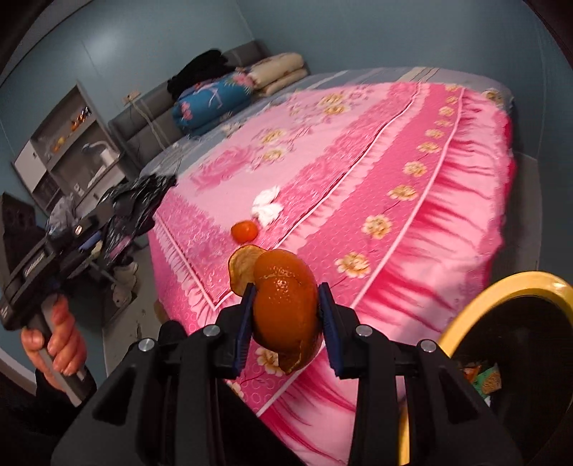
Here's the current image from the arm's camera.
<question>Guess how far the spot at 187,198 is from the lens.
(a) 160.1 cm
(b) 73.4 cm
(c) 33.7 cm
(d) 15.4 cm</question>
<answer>b</answer>
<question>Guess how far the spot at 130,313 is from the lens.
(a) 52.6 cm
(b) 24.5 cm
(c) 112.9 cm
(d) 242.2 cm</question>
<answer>c</answer>
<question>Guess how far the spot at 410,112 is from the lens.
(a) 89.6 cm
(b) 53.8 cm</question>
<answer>b</answer>
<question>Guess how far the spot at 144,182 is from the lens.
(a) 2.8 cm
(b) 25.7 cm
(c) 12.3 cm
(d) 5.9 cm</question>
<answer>c</answer>
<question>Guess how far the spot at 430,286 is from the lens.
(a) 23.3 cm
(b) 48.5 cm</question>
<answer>a</answer>
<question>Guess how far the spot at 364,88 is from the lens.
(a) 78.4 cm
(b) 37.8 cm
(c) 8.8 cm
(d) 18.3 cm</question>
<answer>a</answer>
